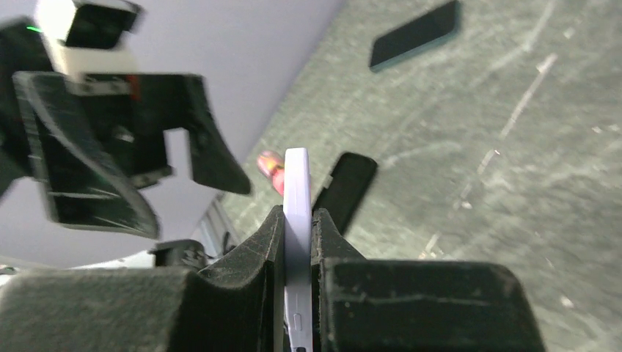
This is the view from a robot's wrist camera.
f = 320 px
Query: If you measured straight from the spot at pixel column 111, row 315 to the spot at pixel column 188, row 57 with a ruler, what would you get?
Result: 69.0 centimetres
Query: Which object lies further away from the lens, the spot at pixel column 411, row 79 or the spot at pixel column 75, row 58?
Result: the spot at pixel column 411, row 79
Query: Tell me the distance from the viewpoint to the spot at pixel column 95, row 93.
Result: 23.5 centimetres
Query: Estimate the distance from the camera to the spot at pixel column 188, row 57.
Result: 63.1 centimetres
Query: farther from camera: the spot at pixel column 100, row 34 than the spot at pixel column 111, row 315? (yes/no)
Result: yes
Query: Along the viewing direction, how far away is the spot at pixel column 20, row 25?
Result: 24.3 centimetres
